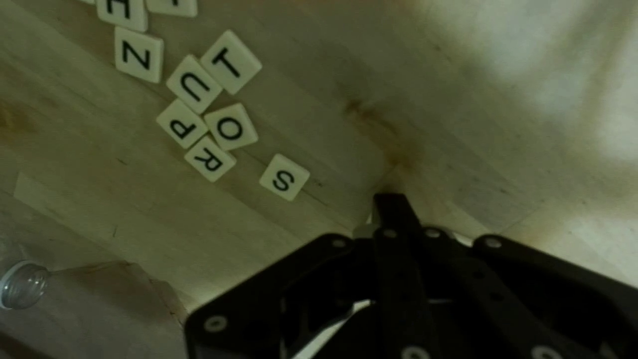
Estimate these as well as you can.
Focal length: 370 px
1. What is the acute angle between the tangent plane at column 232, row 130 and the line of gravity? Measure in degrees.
88 deg.
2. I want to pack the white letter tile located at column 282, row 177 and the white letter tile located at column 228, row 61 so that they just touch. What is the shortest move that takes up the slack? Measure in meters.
0.033 metres.
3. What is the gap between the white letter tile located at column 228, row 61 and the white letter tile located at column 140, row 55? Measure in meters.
0.016 metres.
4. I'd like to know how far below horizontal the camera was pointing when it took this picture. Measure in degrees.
56 deg.
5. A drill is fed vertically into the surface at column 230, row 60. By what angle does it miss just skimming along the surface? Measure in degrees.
88 deg.
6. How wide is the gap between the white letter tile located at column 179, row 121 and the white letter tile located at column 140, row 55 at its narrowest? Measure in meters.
0.010 metres.
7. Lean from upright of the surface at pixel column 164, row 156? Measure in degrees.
90 deg.
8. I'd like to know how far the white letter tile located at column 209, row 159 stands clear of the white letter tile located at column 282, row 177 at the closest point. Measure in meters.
0.014 metres.
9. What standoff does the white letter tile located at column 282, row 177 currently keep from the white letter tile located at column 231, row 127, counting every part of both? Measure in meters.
0.011 metres.
